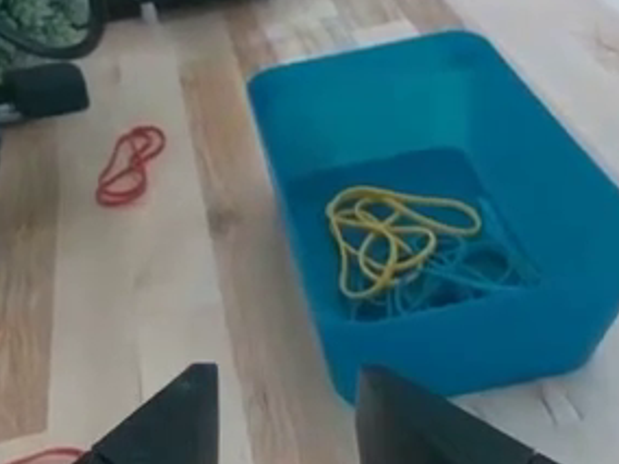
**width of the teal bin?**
approximately 0.144 metres

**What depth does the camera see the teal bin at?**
approximately 0.397 metres

